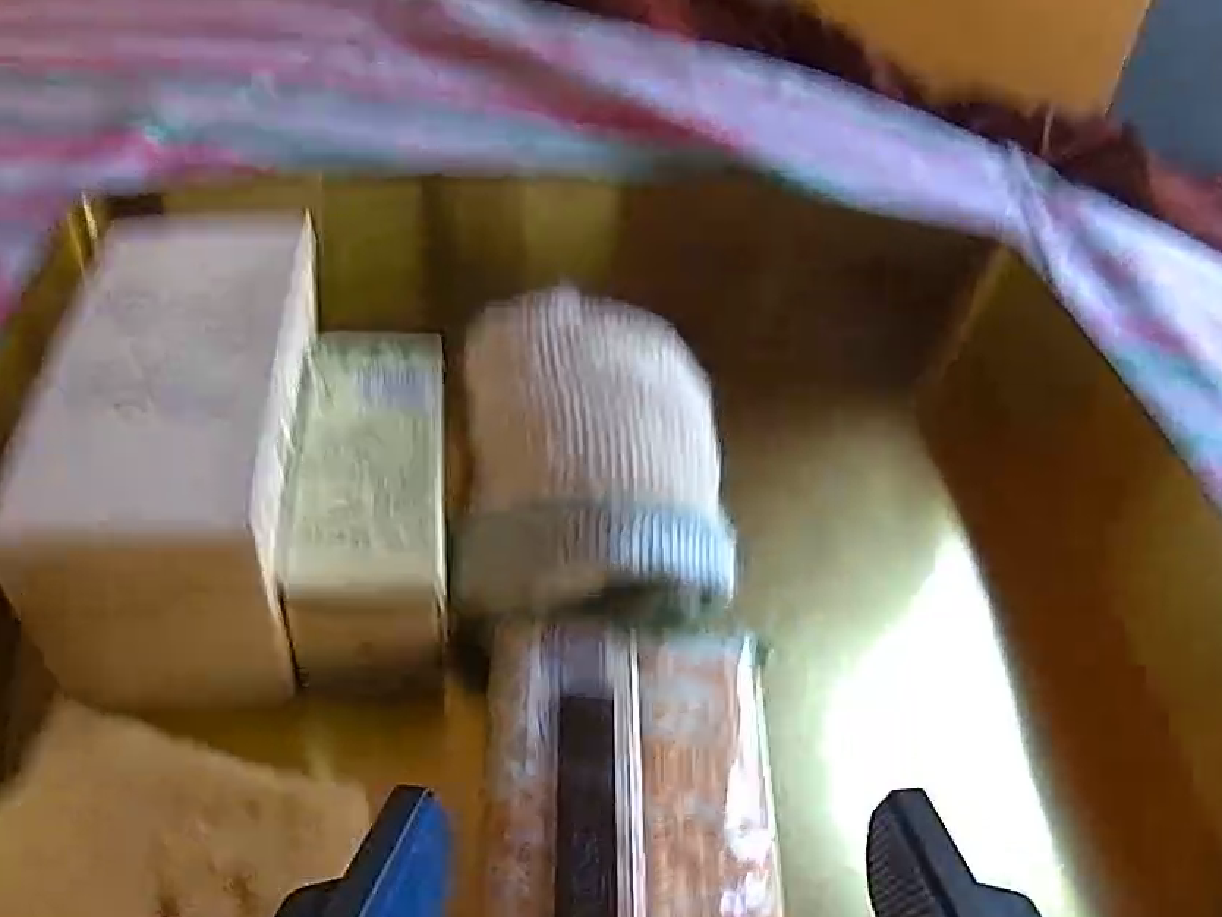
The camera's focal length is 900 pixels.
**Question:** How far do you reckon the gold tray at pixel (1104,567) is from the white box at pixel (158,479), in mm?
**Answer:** 229 mm.

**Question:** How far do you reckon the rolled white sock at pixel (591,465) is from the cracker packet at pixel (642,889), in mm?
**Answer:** 80 mm.

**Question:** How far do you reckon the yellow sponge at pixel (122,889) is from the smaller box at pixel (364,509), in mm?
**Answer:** 83 mm.

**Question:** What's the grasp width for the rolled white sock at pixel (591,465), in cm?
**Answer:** 5.2 cm.

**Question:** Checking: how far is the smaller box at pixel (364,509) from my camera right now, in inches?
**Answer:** 6.4 in.

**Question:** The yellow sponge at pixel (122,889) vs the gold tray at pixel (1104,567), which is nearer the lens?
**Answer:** The yellow sponge.

